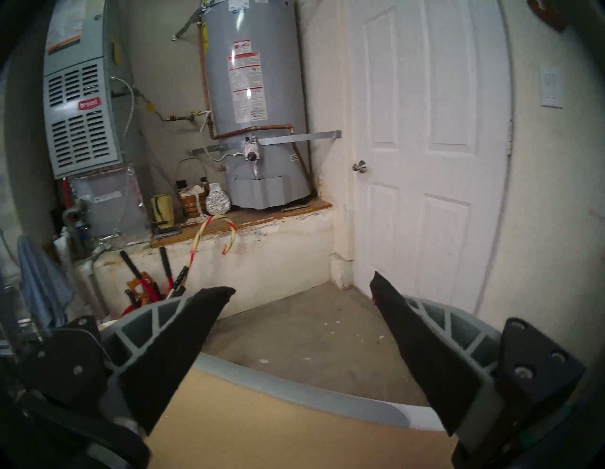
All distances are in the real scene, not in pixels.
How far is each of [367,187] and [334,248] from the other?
0.576m

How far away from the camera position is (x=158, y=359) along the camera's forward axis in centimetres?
6.5

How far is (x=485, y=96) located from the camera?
0.610 m

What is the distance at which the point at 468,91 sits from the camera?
0.656 m

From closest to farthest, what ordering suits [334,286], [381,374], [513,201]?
1. [513,201]
2. [381,374]
3. [334,286]

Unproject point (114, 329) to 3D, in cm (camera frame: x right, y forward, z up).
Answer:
(-5.9, 6.3, -3.2)

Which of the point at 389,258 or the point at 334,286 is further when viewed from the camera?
the point at 334,286

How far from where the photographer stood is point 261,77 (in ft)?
4.064

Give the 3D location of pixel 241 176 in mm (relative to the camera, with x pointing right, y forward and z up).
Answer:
(-360, 1422, 331)

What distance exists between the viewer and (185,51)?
4.805 feet

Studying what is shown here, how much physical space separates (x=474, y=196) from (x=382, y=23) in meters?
0.848

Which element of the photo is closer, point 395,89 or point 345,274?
point 395,89

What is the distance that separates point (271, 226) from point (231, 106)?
746 millimetres

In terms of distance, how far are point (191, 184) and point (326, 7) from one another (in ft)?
4.706

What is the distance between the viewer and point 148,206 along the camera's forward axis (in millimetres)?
1298

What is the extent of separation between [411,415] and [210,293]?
0.274 m

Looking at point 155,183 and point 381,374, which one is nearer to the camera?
point 381,374

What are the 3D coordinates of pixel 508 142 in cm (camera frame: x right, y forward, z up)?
(63.2, 58.0, 26.0)

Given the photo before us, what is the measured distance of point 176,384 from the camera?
70 mm

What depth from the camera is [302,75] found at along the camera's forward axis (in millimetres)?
1505

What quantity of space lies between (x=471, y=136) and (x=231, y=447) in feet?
3.253

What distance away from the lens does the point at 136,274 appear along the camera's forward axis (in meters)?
0.969

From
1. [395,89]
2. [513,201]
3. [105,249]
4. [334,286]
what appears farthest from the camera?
[334,286]
